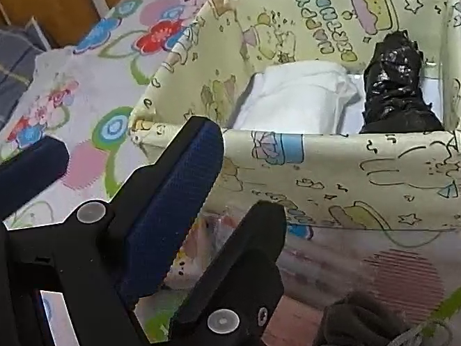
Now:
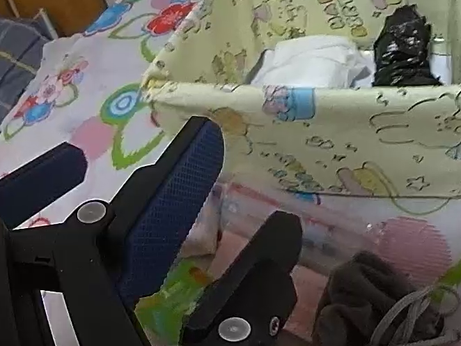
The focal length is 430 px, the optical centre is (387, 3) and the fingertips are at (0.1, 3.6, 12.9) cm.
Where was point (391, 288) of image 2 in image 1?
[385, 329]
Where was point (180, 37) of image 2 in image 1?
[166, 70]
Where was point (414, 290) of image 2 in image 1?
[407, 329]
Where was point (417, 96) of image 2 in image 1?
[407, 144]
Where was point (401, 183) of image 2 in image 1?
[393, 219]
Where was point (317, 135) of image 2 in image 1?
[308, 177]
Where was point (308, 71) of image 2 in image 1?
[298, 100]
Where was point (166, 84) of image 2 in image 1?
[153, 126]
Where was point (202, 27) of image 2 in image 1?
[189, 58]
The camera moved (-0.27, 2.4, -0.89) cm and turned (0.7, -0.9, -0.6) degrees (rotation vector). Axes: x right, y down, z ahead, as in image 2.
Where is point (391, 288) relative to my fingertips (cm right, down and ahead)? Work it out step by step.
In image 1: (385, 329)
Lens distortion: too large to triangulate
Depth by eye ≈ 16.9 cm
Right of the camera ≈ 0.2 cm
Down from the camera ≈ 13.3 cm
From the fingertips = (right, down, depth) − fingertips = (0.2, 13.3, 16.9) − (0.1, 3.6, 12.9) = (0.1, 9.7, 4.0) cm
If I closed now, would that point be between the fingertips? no
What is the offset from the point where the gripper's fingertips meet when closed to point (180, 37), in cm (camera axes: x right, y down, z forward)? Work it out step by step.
In image 1: (166, 70)
Lens distortion: too large to triangulate
Depth by eye ≈ 26.5 cm
Right of the camera ≈ -13.9 cm
Down from the camera ≈ 2.3 cm
From the fingertips = (right, down, depth) − fingertips = (-13.9, 2.3, 26.5) − (0.1, 3.6, 12.9) = (-14.0, -1.3, 13.6) cm
If I closed now, would that point be between the fingertips? no
